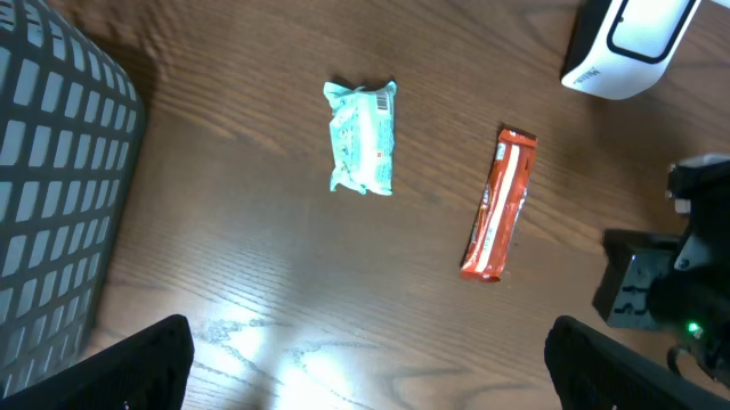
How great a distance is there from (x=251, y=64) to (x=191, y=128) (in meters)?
0.097

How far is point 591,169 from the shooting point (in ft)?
1.496

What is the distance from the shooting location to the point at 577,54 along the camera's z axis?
0.416 metres

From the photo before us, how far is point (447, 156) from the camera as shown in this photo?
437 millimetres

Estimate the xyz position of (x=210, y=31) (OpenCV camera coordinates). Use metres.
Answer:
(-0.171, -0.190, 0.405)

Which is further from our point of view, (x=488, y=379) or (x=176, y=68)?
(x=488, y=379)

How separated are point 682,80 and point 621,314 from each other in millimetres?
374

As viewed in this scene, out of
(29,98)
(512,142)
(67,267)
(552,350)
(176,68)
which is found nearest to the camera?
(552,350)

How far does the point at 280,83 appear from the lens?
414 mm

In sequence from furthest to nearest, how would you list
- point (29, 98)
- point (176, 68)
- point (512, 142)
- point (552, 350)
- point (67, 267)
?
1. point (512, 142)
2. point (176, 68)
3. point (67, 267)
4. point (29, 98)
5. point (552, 350)

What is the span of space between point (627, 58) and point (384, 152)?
0.884ft

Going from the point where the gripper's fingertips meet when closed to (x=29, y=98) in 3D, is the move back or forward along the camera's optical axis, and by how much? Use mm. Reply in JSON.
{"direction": "forward", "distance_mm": 117}

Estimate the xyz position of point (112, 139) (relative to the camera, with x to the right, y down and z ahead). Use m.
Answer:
(-0.223, -0.057, 0.323)

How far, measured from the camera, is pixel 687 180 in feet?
0.786

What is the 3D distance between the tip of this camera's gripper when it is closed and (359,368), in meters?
0.376

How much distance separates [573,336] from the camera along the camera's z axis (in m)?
0.082

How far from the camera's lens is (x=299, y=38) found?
16.30 inches

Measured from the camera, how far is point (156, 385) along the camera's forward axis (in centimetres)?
8.3

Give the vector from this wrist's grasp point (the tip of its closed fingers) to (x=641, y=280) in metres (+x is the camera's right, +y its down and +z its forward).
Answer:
(0.194, 0.020, 0.161)

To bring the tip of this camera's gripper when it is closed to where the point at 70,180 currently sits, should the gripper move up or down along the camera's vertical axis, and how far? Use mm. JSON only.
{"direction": "up", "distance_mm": 51}

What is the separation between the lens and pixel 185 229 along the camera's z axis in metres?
0.410

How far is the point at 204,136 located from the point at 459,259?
324mm

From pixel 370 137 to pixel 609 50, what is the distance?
0.262 m

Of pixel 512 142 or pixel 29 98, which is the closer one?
pixel 29 98

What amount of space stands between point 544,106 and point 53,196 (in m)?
0.489

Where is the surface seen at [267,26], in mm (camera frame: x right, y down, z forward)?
(-110, -198, 410)

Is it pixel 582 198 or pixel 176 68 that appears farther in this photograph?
pixel 582 198
